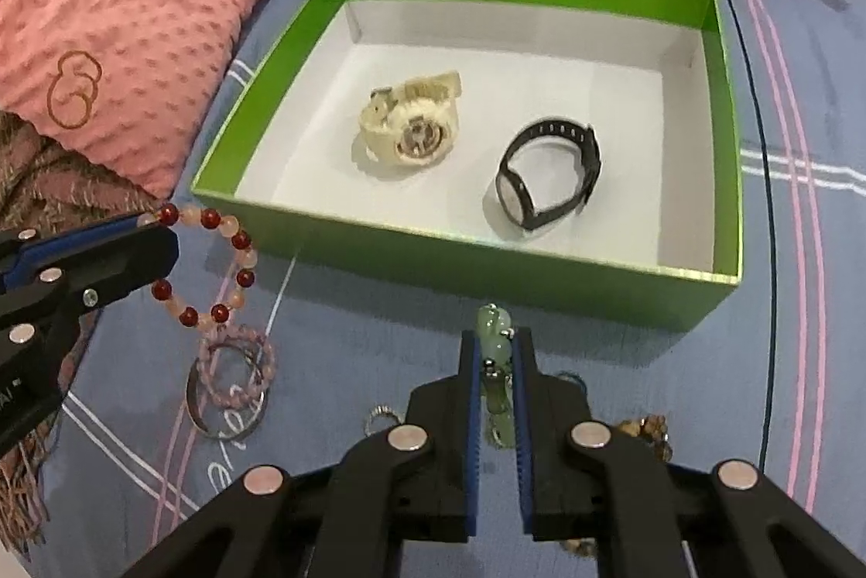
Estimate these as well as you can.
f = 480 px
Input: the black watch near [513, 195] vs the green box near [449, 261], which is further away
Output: Looks like the black watch.
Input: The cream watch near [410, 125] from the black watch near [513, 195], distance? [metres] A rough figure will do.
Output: The distance is about 0.07m.
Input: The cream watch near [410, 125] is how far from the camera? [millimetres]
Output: Around 271mm.
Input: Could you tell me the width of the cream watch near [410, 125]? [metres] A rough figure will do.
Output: I'd estimate 0.06m.
